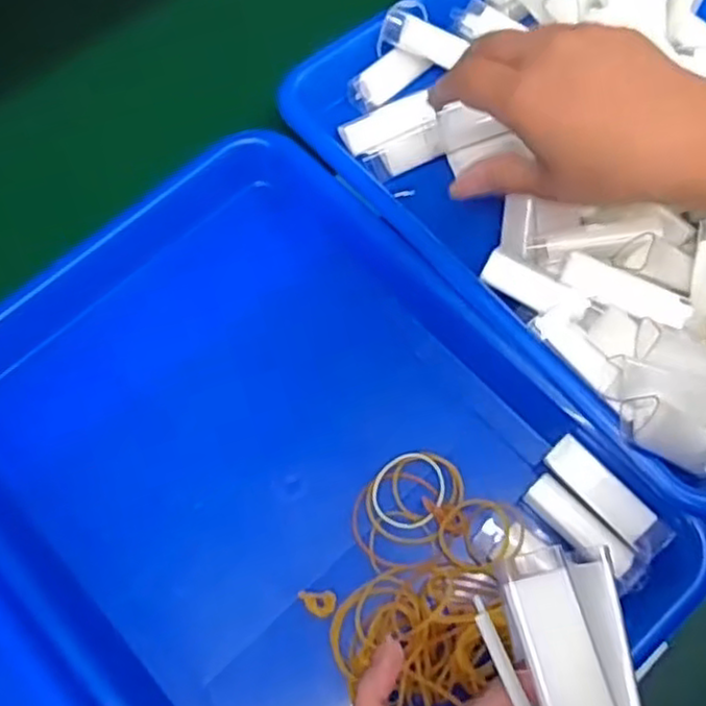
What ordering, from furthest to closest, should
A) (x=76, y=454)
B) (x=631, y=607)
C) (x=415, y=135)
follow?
(x=415, y=135) → (x=76, y=454) → (x=631, y=607)

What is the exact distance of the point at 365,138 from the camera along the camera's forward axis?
42.5 centimetres

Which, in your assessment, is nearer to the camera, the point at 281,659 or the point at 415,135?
the point at 281,659

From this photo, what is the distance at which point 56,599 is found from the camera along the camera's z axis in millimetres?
328

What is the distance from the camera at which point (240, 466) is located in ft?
1.30

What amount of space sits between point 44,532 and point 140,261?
0.495 feet

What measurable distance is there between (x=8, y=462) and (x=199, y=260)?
144mm

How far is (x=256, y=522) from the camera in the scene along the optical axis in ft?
1.25

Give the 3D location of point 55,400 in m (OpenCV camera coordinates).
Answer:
(-0.155, 0.025, 0.380)

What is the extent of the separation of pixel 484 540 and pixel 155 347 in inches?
8.02

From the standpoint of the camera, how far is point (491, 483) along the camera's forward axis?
36.1cm

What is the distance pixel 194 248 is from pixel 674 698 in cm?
32.9

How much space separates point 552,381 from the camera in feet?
1.14

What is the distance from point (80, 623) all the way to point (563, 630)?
0.22 meters

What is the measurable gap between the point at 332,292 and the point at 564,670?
24.1 cm

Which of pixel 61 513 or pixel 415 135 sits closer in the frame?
pixel 61 513

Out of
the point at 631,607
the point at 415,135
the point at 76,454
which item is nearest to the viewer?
the point at 631,607

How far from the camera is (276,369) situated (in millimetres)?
407

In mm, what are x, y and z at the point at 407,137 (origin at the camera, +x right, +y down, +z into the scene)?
(30, -123, 420)

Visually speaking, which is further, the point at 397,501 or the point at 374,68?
the point at 374,68

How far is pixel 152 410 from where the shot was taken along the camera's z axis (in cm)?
39.5

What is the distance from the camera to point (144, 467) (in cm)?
38.5

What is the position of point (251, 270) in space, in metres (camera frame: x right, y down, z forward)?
(-0.057, -0.046, 0.410)
